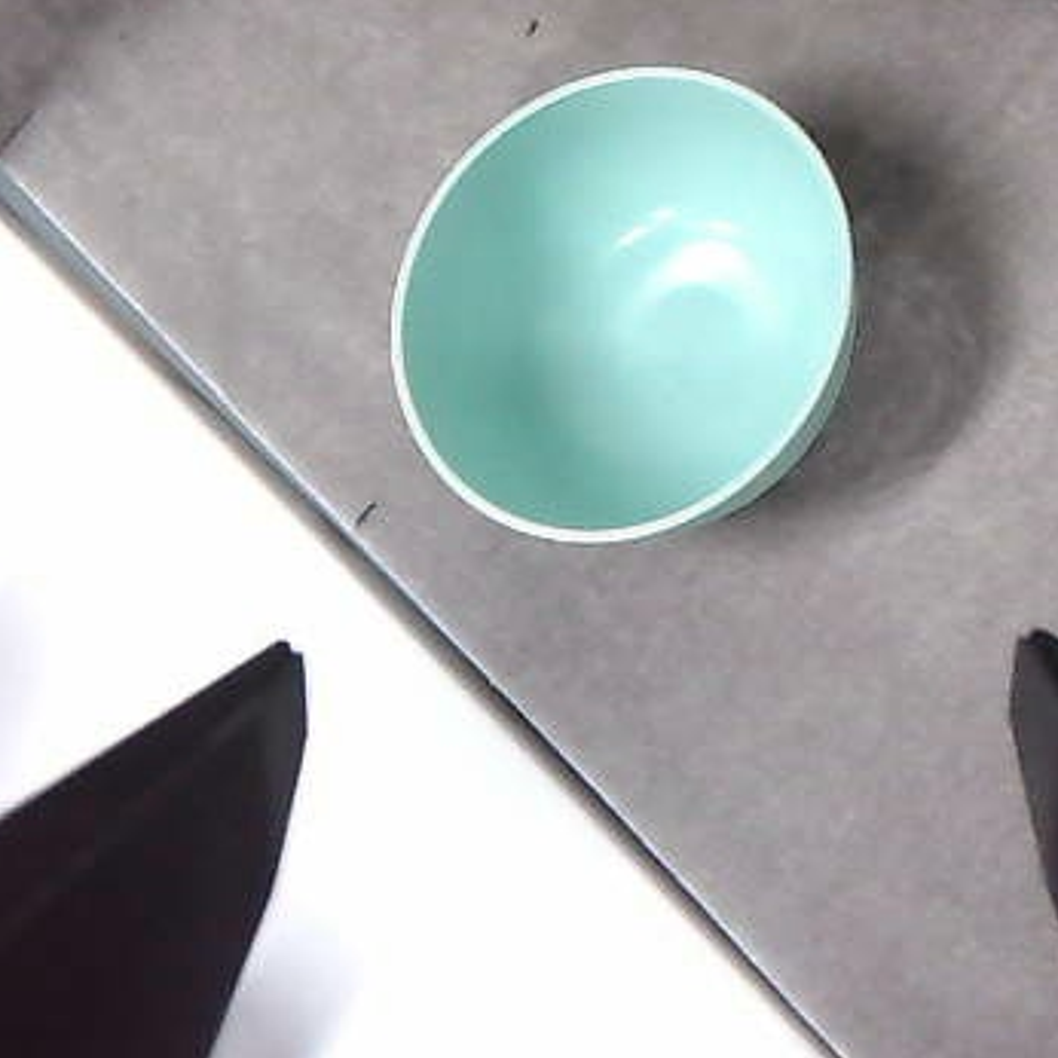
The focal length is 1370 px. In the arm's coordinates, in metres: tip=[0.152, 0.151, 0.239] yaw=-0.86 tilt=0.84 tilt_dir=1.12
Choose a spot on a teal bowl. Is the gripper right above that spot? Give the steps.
Teal bowl: at (625, 304)
Spot straight below the gripper: (1051, 816)
Offset right in the image ≈ -0.100 m
Offset up in the image ≈ 0.135 m
Image right, in the arm's axes = (cos(yaw), sin(yaw)) = (cos(-0.86), sin(-0.86)) = (0.652, -0.758)
Image up, in the arm's axes = (-sin(yaw), cos(yaw)) = (0.758, 0.652)
Move = offset right * image right + offset up * image up = -0.100 * (0.652, -0.758) + 0.135 * (0.758, 0.652) = (0.037, 0.164) m
New position = tip + move = (0.152, 0.151) + (0.037, 0.164) = (0.189, 0.315) m
Distance to move = sqrt(0.037^2 + 0.164^2) = 0.168 m
Lined up (within 0.02 m)? 0.168 >= 0.02, so no
